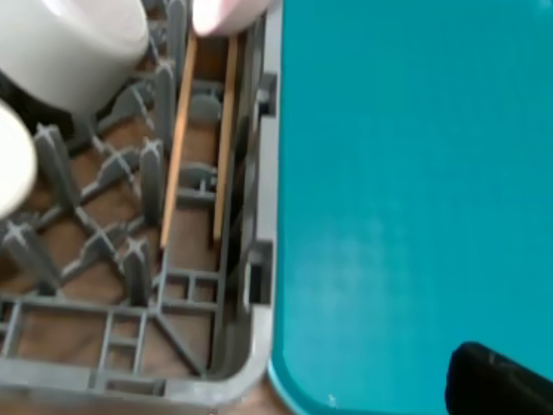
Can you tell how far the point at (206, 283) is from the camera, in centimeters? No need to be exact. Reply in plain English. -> Seen from the camera, the point at (206, 283) lies at a depth of 29 centimeters.
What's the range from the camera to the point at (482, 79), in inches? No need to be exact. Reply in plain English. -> The depth of the point at (482, 79) is 17 inches.
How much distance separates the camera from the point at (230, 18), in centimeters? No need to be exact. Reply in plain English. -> In this image, the depth of the point at (230, 18) is roughly 27 centimeters.
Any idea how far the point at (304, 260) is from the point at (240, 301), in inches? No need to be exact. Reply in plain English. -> Going straight from the point at (304, 260) to the point at (240, 301) covers 4 inches.
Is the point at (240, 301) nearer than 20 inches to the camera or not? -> yes
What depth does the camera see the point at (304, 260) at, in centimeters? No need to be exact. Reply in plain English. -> From the viewpoint of this photo, the point at (304, 260) is 32 centimeters away.
